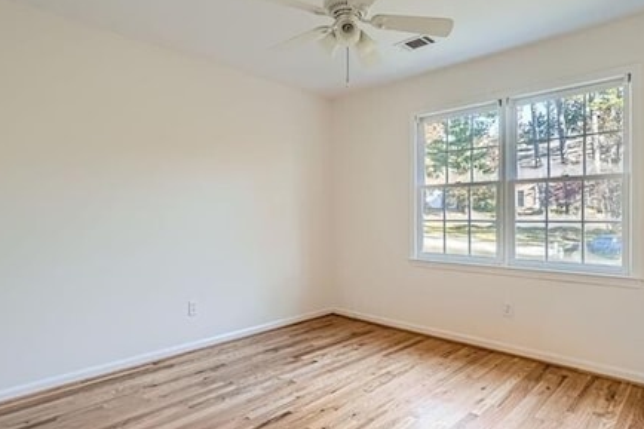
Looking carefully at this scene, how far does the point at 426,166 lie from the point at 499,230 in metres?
1.05

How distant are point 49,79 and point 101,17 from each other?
1.94ft

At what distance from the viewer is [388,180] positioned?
4.64 m

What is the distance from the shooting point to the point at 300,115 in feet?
16.0

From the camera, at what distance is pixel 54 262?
3.17 meters

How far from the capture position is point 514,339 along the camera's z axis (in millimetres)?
3581

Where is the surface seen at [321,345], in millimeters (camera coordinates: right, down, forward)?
(6, 1250, 3999)

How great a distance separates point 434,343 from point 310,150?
2.57 m

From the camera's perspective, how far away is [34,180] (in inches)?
122

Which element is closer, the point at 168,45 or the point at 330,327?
the point at 168,45

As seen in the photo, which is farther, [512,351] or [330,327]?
[330,327]

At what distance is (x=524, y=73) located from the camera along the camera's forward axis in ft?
11.5

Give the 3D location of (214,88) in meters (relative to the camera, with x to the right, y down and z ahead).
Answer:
(-1.02, -1.22, 4.09)

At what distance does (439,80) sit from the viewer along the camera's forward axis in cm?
415

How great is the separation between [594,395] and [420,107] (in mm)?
2957

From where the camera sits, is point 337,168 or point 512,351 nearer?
point 512,351

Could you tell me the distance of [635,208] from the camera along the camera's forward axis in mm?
2904

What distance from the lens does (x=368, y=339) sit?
4159mm

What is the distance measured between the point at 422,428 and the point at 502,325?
5.42ft

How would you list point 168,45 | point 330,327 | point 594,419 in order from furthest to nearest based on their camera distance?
point 330,327
point 168,45
point 594,419

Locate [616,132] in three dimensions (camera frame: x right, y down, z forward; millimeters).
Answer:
(2263, -626, 3045)

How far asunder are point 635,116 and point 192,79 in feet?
12.0

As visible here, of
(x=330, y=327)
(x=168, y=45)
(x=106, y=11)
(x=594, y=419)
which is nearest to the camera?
(x=594, y=419)
